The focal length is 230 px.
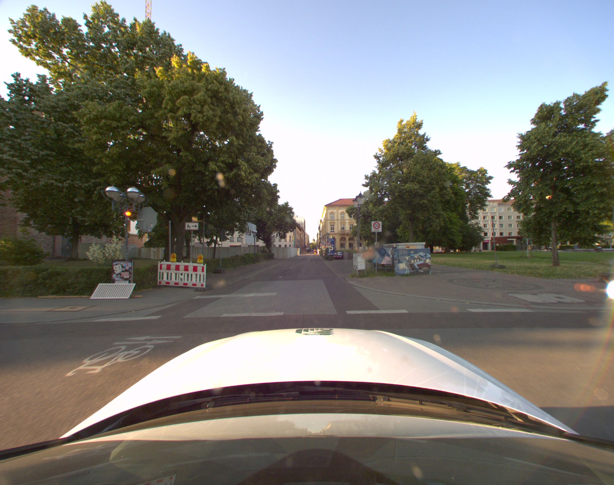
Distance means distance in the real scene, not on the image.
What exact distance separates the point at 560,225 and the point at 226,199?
19313 millimetres

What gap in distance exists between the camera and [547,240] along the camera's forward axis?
1416 cm

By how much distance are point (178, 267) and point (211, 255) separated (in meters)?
31.6

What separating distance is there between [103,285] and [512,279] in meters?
16.2

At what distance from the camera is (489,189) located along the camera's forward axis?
43.7 meters

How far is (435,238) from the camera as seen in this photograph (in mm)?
33615

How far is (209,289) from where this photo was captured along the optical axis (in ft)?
31.7

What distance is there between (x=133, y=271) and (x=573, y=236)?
21532 millimetres

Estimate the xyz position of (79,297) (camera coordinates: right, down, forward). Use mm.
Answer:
(-7768, 1865, 7678)

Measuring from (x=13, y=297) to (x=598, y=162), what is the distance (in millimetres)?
24039

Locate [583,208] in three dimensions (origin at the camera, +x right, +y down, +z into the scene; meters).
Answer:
(13.16, -1.56, 11.10)

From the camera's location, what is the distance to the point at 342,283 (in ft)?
34.8

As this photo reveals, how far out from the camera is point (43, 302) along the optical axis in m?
7.15

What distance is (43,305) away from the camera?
678cm

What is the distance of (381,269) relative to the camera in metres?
13.1

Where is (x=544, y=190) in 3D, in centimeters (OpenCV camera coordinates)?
(1229, -264, 1210)

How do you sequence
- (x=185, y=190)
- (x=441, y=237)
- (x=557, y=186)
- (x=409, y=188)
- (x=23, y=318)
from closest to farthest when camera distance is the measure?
(x=23, y=318) → (x=185, y=190) → (x=557, y=186) → (x=409, y=188) → (x=441, y=237)

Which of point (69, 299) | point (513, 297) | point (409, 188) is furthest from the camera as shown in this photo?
point (409, 188)

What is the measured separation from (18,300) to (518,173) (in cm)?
2268

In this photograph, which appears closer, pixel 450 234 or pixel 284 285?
pixel 284 285

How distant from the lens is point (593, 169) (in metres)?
10.9

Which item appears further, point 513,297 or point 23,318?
point 513,297
